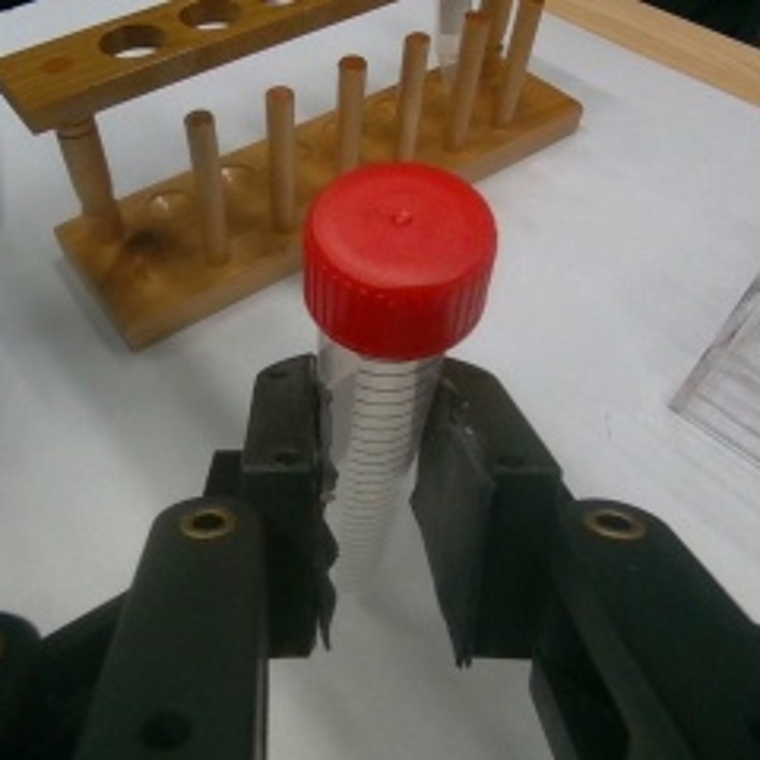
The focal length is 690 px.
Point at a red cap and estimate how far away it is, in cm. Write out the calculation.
Position in the image: (400, 229)
Edges: (400, 166), (400, 359)
Size in pixels = 359 - 166 = 193 px
Real size ≈ 1.8 cm
Distance from the camera = focal length × real size / size in pixels = 690 × 1.8 / 193 = 6.4 cm
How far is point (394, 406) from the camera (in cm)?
8.3
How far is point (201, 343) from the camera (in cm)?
25.9
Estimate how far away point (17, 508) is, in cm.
21.8
